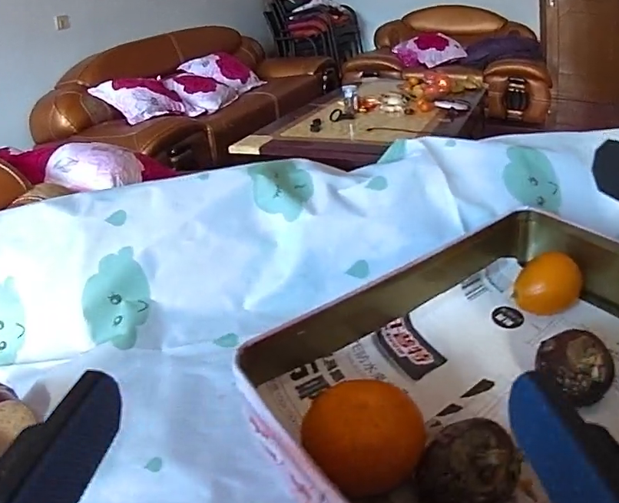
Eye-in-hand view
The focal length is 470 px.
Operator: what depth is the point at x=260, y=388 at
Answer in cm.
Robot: About 20.3cm
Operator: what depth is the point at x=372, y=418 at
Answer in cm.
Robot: About 15.7cm
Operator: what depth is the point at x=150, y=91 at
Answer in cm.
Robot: About 221.0cm
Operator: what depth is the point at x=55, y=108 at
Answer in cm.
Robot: About 215.9cm
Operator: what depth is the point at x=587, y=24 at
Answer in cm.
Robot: About 330.1cm
